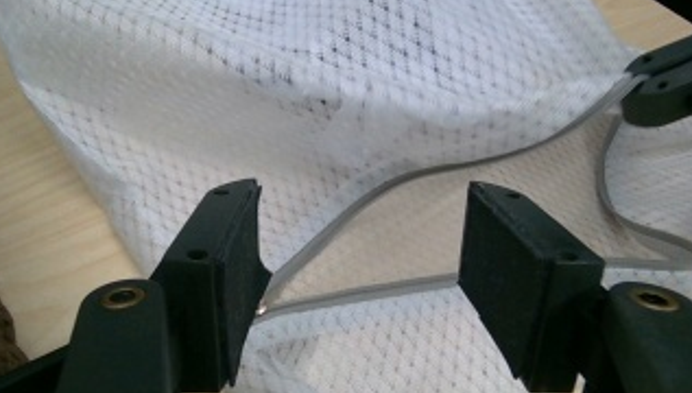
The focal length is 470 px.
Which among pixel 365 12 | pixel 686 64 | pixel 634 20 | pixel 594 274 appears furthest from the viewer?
pixel 634 20

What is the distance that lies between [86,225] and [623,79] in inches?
8.59

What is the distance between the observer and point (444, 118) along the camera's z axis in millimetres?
193

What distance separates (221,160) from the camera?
0.21 meters

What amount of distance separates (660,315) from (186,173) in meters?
0.18

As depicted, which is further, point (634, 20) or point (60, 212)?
point (634, 20)

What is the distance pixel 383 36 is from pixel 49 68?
0.14 metres

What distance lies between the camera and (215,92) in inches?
7.49

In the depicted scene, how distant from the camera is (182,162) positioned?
0.667 ft

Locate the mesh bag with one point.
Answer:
[328,77]

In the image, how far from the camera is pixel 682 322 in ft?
0.22

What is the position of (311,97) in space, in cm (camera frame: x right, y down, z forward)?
(-1.4, -4.0, 19.1)

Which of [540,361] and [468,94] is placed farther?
[468,94]

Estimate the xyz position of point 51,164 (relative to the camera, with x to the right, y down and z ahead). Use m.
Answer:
(-0.133, -0.014, 0.208)

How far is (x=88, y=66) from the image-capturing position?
18.8cm

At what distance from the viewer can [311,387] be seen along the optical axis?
16.9 centimetres

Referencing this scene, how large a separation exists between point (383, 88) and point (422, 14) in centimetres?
4.0

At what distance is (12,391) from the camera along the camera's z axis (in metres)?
0.06
